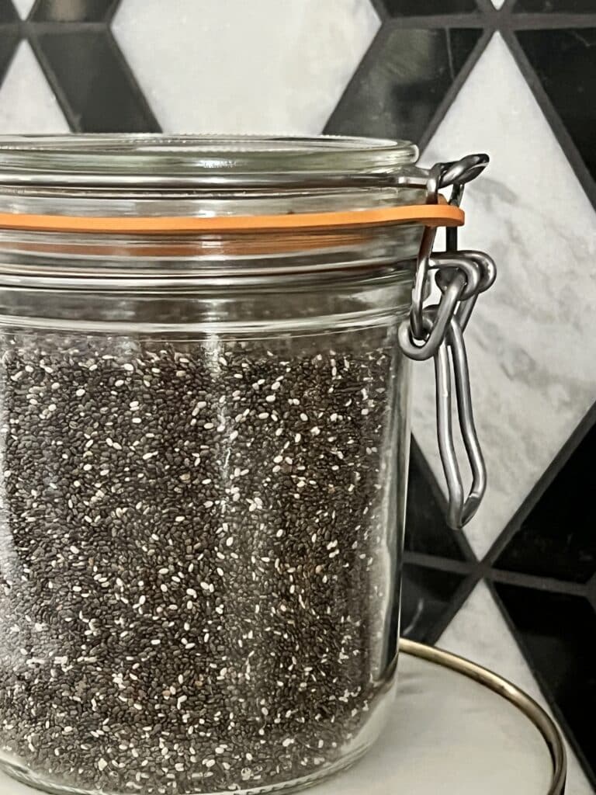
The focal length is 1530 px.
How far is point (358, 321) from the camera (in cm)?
32.6
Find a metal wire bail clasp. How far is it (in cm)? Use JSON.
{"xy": [450, 335], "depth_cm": 32.6}
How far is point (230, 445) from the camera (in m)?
0.31
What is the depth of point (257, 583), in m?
0.32
